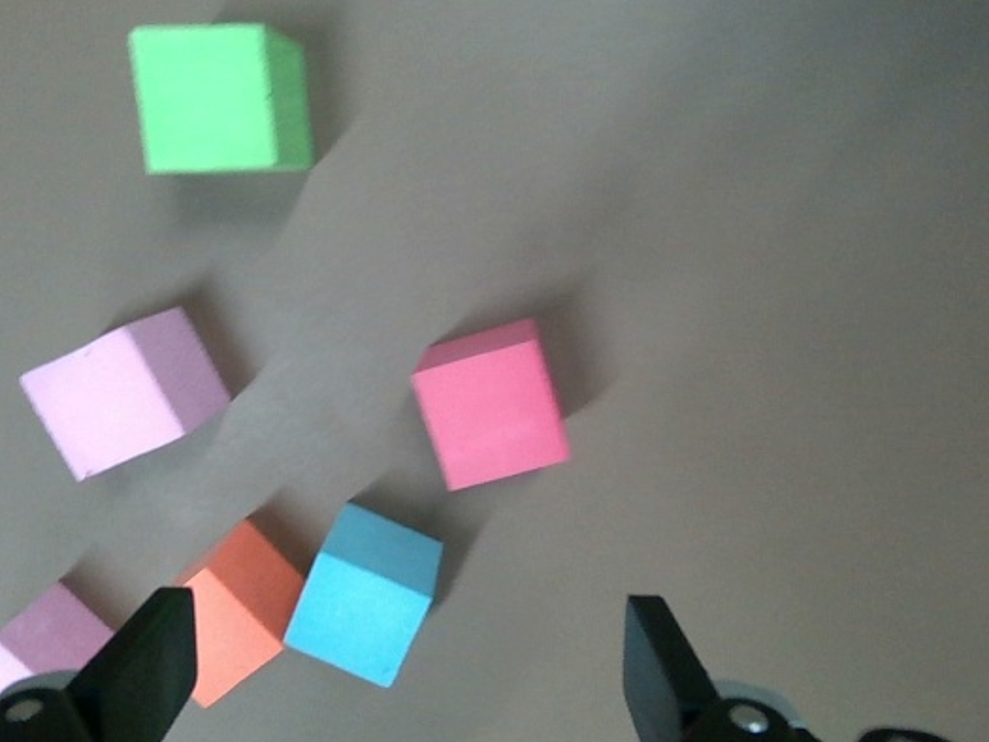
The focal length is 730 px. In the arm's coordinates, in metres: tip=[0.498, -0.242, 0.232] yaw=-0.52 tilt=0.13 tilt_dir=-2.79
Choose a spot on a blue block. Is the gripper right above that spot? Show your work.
Blue block: pixel (370, 584)
Where the gripper would land: (469, 417)
Offset right in the image: about -0.050 m
Offset up in the image: about -0.087 m
Image right, in the arm's axes = (cos(yaw), sin(yaw)) = (cos(-0.52), sin(-0.52)) = (0.868, -0.497)
Image up, in the arm's axes = (-sin(yaw), cos(yaw)) = (0.497, 0.868)
Move = offset right * image right + offset up * image up = -0.050 * (0.868, -0.497) + (-0.087) * (0.497, 0.868) = (-0.087, -0.051) m
Goal = tip + move = (0.498, -0.242) + (-0.087, -0.051) = (0.411, -0.293) m
Distance to move = sqrt((-0.087)^2 + (-0.051)^2) = 0.101 m
Lined up (within 0.02 m)? 0.101 >= 0.02, so no
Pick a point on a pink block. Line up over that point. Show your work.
Pink block: pixel (483, 385)
Where the gripper would land: (469, 417)
Offset right in the image: about 0.007 m
Offset up in the image: about 0.016 m
Image right, in the arm's axes = (cos(yaw), sin(yaw)) = (cos(-0.52), sin(-0.52)) = (0.868, -0.497)
Image up, in the arm's axes = (-sin(yaw), cos(yaw)) = (0.497, 0.868)
Move = offset right * image right + offset up * image up = 0.007 * (0.868, -0.497) + 0.016 * (0.497, 0.868) = (0.014, 0.010) m
Goal = tip + move = (0.498, -0.242) + (0.014, 0.010) = (0.512, -0.232) m
Distance to move = sqrt(0.014^2 + 0.010^2) = 0.017 m
Already lined up (within 0.02 m)? 0.017 < 0.02, so yes
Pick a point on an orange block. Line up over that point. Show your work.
Orange block: pixel (245, 584)
Where the gripper would land: (469, 417)
Offset right in the image: about -0.123 m
Offset up in the image: about -0.101 m
Image right, in the arm's axes = (cos(yaw), sin(yaw)) = (cos(-0.52), sin(-0.52)) = (0.868, -0.497)
Image up, in the arm's axes = (-sin(yaw), cos(yaw)) = (0.497, 0.868)
Move = offset right * image right + offset up * image up = -0.123 * (0.868, -0.497) + (-0.101) * (0.497, 0.868) = (-0.157, -0.027) m
Goal = tip + move = (0.498, -0.242) + (-0.157, -0.027) = (0.341, -0.269) m
Distance to move = sqrt((-0.157)^2 + (-0.027)^2) = 0.159 m
Already lined up (within 0.02 m)? 0.159 >= 0.02, so no
